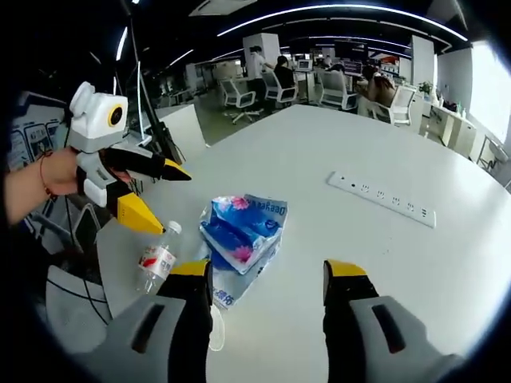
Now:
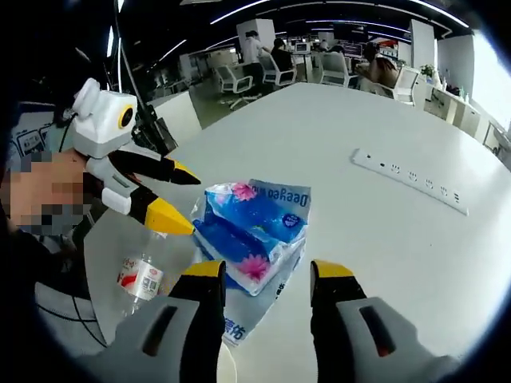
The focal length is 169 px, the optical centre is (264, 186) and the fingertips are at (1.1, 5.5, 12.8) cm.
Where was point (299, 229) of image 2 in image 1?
[276, 230]
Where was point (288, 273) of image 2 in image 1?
[266, 260]
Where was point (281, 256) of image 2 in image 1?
[262, 248]
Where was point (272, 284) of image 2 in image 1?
[255, 267]
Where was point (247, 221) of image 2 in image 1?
[241, 223]
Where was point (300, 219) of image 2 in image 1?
[277, 224]
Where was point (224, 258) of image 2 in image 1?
[223, 249]
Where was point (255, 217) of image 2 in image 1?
[246, 221]
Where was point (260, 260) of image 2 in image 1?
[248, 249]
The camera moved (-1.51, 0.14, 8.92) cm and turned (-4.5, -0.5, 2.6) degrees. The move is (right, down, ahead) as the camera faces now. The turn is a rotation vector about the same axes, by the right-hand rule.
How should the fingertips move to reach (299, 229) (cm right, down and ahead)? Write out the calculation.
In image 1: (276, 230)
Lens distortion: too large to triangulate
Estimated depth ≈ 17.8 cm
Right of the camera ≈ 3.9 cm
Down from the camera ≈ 4.7 cm
From the fingertips = (right, down, depth) - fingertips = (3.9, 4.7, 17.8) - (1.1, 5.5, 12.8) = (2.8, -0.8, 5.0) cm
If I closed now, would that point be between the fingertips? no
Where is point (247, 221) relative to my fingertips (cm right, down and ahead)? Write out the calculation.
In image 1: (241, 223)
Lens distortion: too large to triangulate
Estimated depth ≈ 20.9 cm
Right of the camera = (x - centre x) × depth / focal length = (247 - 264) × 20.9 / 169 = -2.1 cm
Down from the camera = (y - centre y) × depth / focal length = (221 - 186) × 20.9 / 169 = 4.3 cm
From the fingertips = (right, down, depth) - fingertips = (-2.1, 4.3, 20.9) - (1.1, 5.5, 12.8) = (-3.2, -1.2, 8.1) cm
If I closed now, would that point be between the fingertips? no
